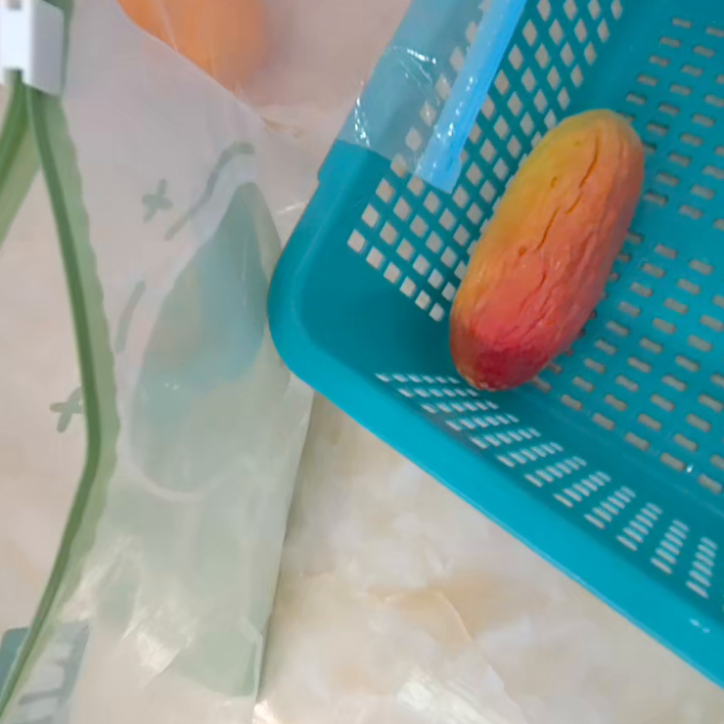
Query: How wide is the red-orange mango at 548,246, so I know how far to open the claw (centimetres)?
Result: 5.1 centimetres
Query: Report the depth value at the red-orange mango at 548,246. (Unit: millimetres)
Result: 253 millimetres
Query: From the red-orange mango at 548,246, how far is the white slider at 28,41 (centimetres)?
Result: 19.1 centimetres
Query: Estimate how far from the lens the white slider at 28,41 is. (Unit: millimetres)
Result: 133 millimetres
